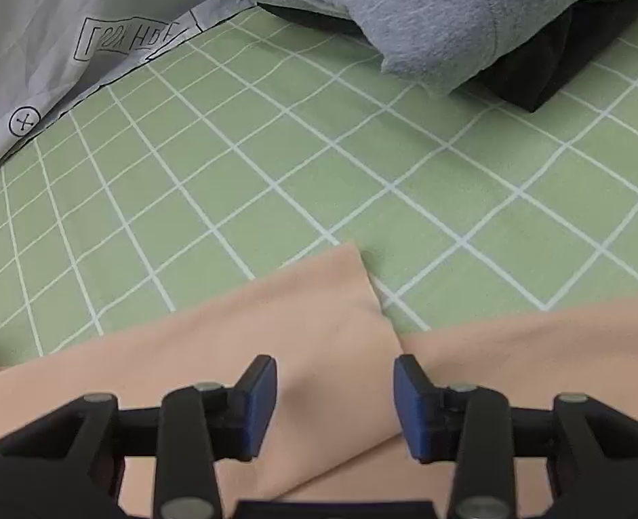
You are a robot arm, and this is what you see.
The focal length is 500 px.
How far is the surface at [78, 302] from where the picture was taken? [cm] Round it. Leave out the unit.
25
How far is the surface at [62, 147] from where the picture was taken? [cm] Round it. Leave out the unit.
34
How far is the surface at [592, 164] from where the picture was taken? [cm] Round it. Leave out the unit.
21
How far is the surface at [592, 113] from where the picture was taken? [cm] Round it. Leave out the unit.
23
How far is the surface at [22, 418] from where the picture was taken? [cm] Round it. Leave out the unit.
20
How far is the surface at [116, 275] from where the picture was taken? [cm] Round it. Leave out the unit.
25
